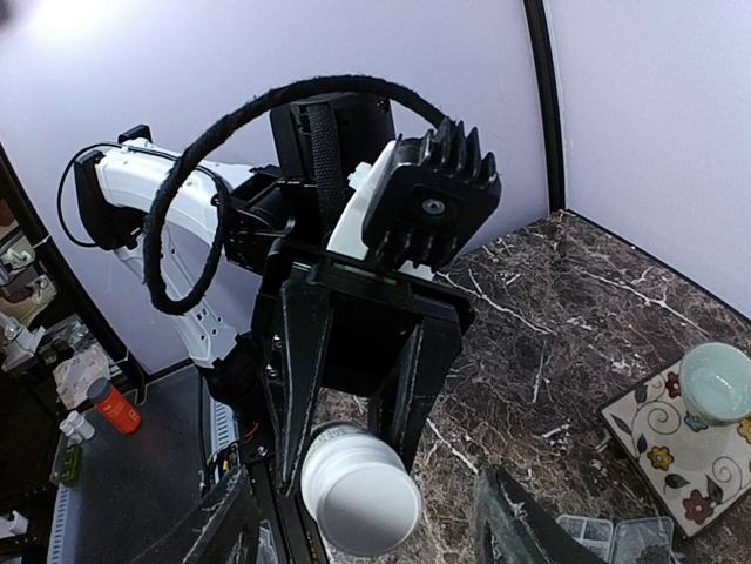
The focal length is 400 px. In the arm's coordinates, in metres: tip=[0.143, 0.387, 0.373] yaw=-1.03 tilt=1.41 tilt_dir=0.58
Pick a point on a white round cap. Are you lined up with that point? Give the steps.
White round cap: at (369, 511)
Where the gripper would land if lowered vertically: (366, 487)
Error right in the picture ≈ -0.001 m
Error up in the picture ≈ -0.004 m
Picture right, in the arm's axes = (cos(yaw), sin(yaw)) = (cos(-1.03), sin(-1.03)) = (0.515, -0.857)
Picture up, in the arm's axes = (-sin(yaw), cos(yaw)) = (0.857, 0.515)
Move = error right × picture right + error up × picture up = -0.001 × (0.515, -0.857) + (-0.004) × (0.857, 0.515) = (-0.004, -0.001) m
New position = tip + move = (0.143, 0.387) + (-0.004, -0.001) = (0.139, 0.386) m
Distance to move = √((-0.004)² + (-0.001)²) = 0.004 m
Lined up (within 0.02 m)? 0.004 < 0.02, so yes
